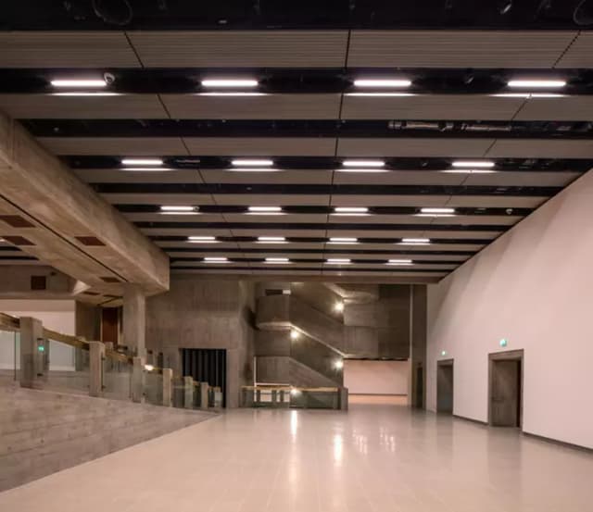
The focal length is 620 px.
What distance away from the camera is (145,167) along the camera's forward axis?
10656 mm

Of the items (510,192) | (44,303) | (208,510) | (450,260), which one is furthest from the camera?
(44,303)

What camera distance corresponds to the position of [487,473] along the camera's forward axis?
790 centimetres

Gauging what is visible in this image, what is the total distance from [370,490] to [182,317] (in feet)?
54.9

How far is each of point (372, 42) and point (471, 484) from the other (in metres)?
4.95

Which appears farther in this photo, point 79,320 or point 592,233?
point 79,320

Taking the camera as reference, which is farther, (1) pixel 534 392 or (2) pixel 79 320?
(2) pixel 79 320

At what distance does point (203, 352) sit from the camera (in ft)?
78.7

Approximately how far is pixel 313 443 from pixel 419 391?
1681 centimetres

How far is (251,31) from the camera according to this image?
6.20 m

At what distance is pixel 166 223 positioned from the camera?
49.3ft

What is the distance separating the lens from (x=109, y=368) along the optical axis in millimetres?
11672

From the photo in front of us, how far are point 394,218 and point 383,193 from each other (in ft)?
6.91

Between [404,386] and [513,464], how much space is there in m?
28.4

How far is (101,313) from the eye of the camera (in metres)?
26.9

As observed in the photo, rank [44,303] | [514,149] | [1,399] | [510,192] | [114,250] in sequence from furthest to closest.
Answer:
[44,303]
[114,250]
[510,192]
[514,149]
[1,399]

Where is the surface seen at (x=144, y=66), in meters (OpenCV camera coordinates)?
(-1.73, -2.15, 7.07)

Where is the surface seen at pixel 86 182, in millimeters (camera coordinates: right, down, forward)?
(-3942, -1375, 11734)

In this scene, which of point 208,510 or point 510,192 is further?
point 510,192

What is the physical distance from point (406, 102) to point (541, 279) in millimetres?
6146

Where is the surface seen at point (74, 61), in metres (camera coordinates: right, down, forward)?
(-2.46, -2.16, 6.93)

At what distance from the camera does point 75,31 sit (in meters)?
6.20

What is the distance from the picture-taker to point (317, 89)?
7578 millimetres
